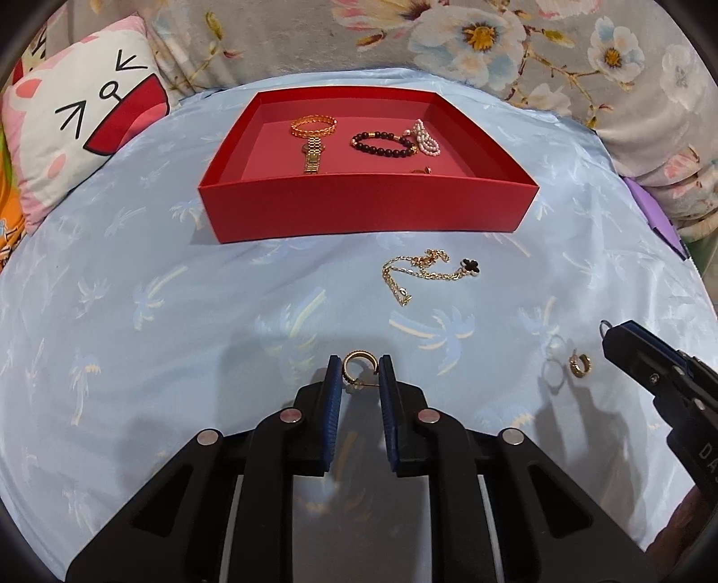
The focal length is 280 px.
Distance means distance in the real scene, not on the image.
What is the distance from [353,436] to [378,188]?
13.9cm

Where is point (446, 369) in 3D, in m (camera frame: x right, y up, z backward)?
(0.046, -0.042, -0.138)

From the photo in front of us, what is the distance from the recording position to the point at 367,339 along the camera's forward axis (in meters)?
0.146

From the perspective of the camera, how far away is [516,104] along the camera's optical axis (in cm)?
41.9

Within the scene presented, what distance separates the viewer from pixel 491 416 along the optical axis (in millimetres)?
123

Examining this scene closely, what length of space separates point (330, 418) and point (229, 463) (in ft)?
0.120

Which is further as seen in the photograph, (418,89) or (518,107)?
(518,107)

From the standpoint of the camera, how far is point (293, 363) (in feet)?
0.442

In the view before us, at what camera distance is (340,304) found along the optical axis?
0.157 metres

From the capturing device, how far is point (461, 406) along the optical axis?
126 mm

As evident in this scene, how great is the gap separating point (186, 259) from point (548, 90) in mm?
681

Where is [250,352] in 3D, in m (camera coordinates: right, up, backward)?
(-0.057, -0.033, -0.135)

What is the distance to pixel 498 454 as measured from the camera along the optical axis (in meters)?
0.062

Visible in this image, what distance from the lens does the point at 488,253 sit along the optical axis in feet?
0.631

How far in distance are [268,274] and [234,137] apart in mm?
142

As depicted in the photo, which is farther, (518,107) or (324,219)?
(518,107)

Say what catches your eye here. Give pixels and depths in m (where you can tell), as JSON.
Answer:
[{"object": "red tray", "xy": [368, 211], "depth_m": 0.175}, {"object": "dark bead bracelet", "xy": [382, 145]}, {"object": "gold watch", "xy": [313, 157], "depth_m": 0.247}, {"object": "blue palm-print bed sheet", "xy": [135, 314], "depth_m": 0.139}, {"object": "gold hoop earring", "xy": [357, 364]}, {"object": "black clover charm", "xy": [470, 267], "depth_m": 0.179}]

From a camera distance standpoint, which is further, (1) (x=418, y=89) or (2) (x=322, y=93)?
(1) (x=418, y=89)
